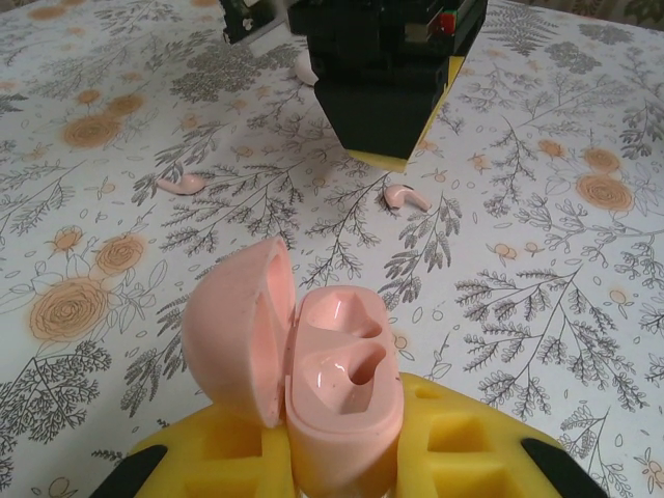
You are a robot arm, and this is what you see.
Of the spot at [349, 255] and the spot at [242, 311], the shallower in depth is the spot at [242, 311].
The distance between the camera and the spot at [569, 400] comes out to 8 inches.
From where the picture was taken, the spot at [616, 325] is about 9 inches away.
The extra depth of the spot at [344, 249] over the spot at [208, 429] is 7 inches.
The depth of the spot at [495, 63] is 16 inches.
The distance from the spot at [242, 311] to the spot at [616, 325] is 9 inches.
